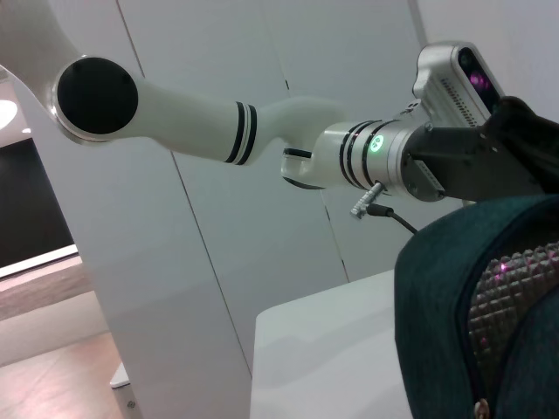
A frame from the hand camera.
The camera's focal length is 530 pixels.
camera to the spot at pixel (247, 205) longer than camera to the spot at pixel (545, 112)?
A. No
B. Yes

B. Yes

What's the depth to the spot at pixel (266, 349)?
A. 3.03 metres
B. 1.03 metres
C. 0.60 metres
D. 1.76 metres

C. 0.60 metres

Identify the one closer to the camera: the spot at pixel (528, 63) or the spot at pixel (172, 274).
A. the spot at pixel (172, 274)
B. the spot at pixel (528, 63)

B. the spot at pixel (528, 63)

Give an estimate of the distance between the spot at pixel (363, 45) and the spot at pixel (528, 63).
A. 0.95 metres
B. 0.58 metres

B. 0.58 metres

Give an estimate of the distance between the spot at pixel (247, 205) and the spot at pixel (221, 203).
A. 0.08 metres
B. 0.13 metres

A. 0.08 metres

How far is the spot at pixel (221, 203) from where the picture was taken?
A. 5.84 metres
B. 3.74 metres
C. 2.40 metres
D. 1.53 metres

D. 1.53 metres

